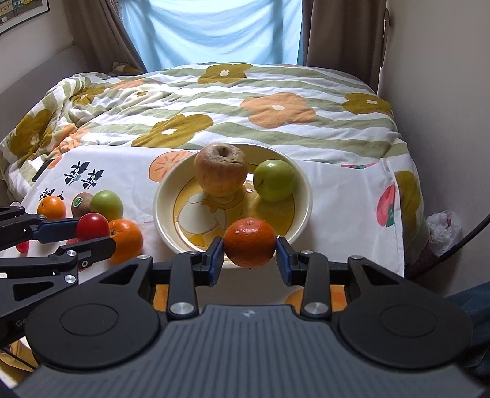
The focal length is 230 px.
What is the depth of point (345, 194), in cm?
31.3
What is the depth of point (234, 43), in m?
1.340
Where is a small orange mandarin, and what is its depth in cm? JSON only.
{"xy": [249, 242], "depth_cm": 13.1}
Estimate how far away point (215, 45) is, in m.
1.363
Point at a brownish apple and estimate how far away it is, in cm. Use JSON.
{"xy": [220, 169], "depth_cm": 27.0}
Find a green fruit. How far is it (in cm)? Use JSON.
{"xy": [275, 180], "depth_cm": 27.6}
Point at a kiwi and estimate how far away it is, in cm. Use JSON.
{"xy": [81, 203], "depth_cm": 28.0}
